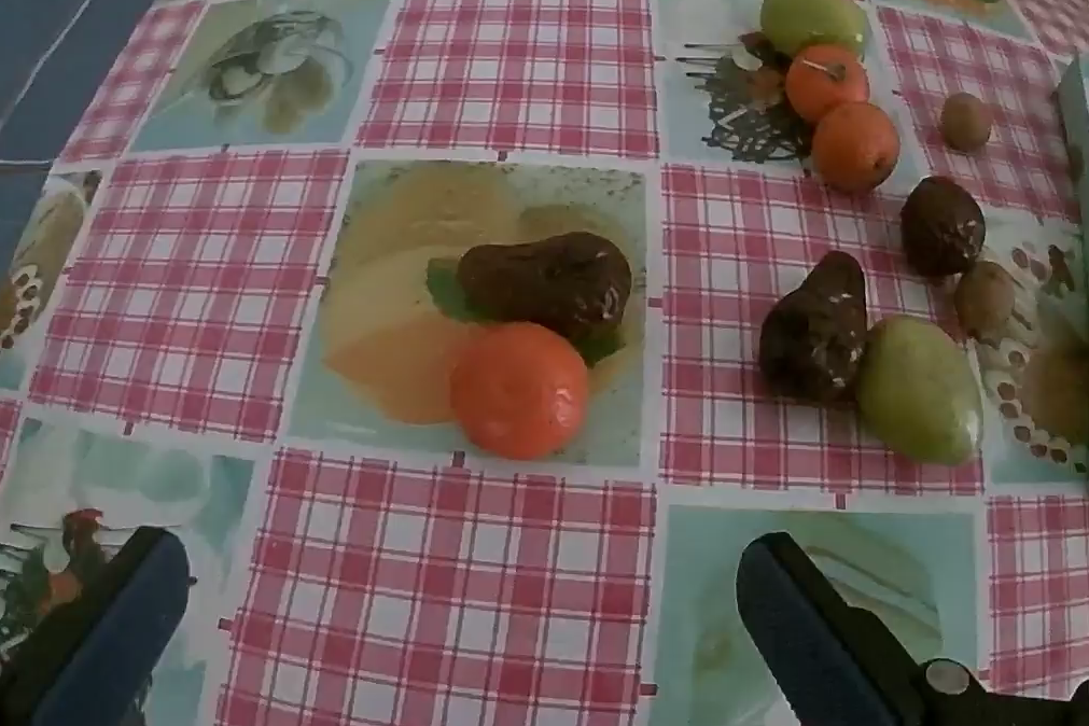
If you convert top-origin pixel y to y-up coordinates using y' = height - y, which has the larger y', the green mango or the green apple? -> The green apple.
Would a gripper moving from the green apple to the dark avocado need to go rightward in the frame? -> No.
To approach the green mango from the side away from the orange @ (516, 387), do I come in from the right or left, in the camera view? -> Right.
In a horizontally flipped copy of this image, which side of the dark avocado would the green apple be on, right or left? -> Left.
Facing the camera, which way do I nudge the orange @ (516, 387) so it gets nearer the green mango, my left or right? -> Left.
